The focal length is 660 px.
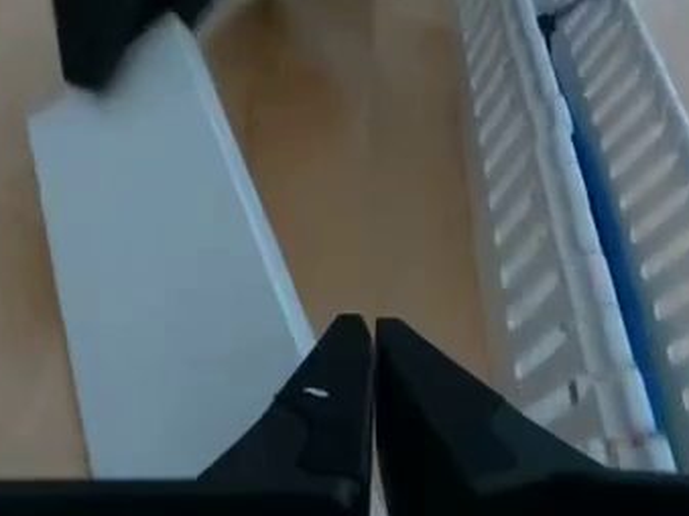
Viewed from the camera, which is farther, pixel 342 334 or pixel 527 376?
pixel 527 376

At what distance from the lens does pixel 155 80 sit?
15.7 centimetres

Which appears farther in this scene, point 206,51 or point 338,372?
point 206,51

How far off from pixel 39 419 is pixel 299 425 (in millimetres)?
95

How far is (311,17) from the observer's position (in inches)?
10.11

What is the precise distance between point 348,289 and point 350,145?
59mm

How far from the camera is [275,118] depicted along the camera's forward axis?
0.709ft

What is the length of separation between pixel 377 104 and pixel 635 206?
0.304 ft

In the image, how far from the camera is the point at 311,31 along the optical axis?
0.252 m

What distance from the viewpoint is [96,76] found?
16.1 centimetres

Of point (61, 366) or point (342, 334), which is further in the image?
point (61, 366)

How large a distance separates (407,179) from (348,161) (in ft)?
0.069

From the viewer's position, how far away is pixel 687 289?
0.613 feet

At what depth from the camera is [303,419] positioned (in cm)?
7.0

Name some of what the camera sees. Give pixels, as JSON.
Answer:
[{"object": "slotted duct", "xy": [600, 171]}]

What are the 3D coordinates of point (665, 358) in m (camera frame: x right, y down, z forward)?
(0.089, 0.028, 0.189)

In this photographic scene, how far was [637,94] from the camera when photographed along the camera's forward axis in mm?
224

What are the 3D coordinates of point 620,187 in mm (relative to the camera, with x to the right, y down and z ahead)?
(90, -23, 220)
